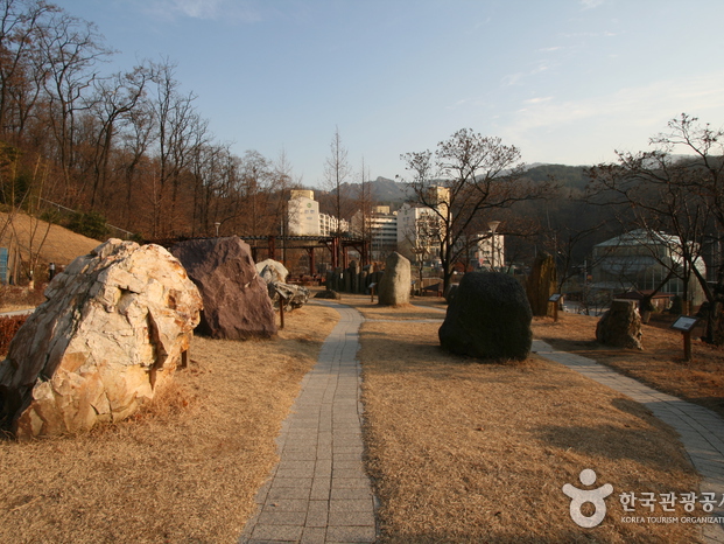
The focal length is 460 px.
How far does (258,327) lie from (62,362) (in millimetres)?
4892

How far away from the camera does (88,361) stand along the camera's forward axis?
13.1ft

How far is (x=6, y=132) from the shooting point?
25.3 m

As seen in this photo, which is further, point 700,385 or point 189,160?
point 189,160

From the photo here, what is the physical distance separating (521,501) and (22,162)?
28269 millimetres

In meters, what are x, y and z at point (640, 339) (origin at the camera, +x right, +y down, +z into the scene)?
(5.65, 1.36, 9.50)

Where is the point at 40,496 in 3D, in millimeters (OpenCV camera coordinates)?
(-2220, 1547, 3083)

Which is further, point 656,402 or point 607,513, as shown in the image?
point 656,402

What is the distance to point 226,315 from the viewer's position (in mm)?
8466

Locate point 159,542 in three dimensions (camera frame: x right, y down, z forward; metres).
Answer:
(-1.20, 1.60, 2.67)

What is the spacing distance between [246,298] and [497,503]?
6442mm

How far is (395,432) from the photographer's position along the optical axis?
179 inches

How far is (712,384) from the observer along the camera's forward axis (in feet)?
22.4

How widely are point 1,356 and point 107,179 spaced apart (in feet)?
106

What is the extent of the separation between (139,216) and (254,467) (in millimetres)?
31427

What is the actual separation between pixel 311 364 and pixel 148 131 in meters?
30.1

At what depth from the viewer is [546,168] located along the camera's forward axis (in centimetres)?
5746

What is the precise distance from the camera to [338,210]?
33117mm

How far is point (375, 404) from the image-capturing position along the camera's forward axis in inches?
216

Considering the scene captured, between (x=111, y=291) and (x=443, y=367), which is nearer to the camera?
(x=111, y=291)

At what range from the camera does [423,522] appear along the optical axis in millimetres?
2959

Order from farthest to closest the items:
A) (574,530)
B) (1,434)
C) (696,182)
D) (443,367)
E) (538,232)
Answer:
(538,232) > (696,182) > (443,367) > (1,434) > (574,530)

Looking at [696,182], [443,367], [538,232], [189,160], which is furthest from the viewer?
[189,160]
